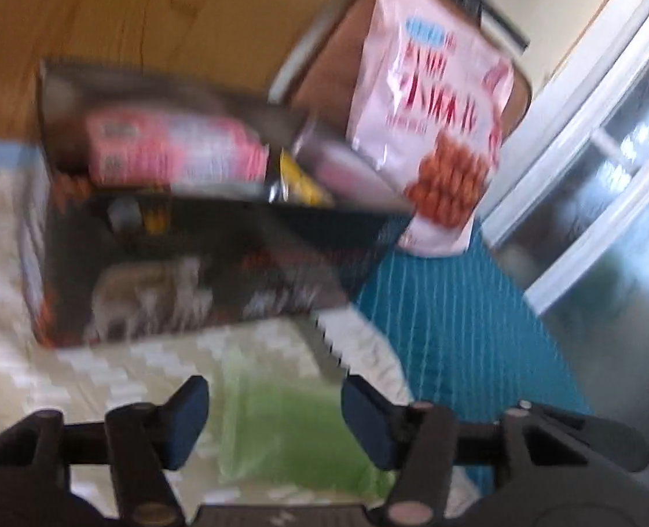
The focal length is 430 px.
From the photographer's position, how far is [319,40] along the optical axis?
339 mm

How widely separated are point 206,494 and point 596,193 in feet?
2.160

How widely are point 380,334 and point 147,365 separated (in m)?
0.154

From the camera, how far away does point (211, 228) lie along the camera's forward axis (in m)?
0.160

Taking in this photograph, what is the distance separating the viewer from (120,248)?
0.139 m

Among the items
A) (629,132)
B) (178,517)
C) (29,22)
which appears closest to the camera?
(178,517)

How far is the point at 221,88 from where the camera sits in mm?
252

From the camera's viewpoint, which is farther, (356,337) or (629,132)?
(629,132)

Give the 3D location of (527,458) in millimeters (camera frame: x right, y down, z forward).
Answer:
(42, 38, 74)

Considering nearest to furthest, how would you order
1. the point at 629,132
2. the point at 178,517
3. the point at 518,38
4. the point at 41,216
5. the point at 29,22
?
the point at 178,517 < the point at 41,216 < the point at 29,22 < the point at 518,38 < the point at 629,132

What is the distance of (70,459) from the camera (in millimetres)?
76

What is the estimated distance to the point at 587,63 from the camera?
507 mm

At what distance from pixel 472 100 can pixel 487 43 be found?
0.336 feet

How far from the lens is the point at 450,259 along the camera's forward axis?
17.05 inches

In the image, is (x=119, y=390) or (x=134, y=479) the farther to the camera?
(x=119, y=390)

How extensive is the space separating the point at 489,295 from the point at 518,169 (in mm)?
302

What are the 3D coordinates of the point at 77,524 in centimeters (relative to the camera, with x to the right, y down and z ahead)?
(-3.6, 3.9, 4.8)

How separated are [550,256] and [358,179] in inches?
19.04

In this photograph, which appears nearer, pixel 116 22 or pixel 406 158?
pixel 116 22

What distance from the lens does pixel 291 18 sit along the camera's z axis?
0.307 metres

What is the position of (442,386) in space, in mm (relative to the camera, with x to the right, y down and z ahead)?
(78, 79, 266)

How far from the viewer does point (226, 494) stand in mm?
151

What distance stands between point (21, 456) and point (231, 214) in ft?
0.373
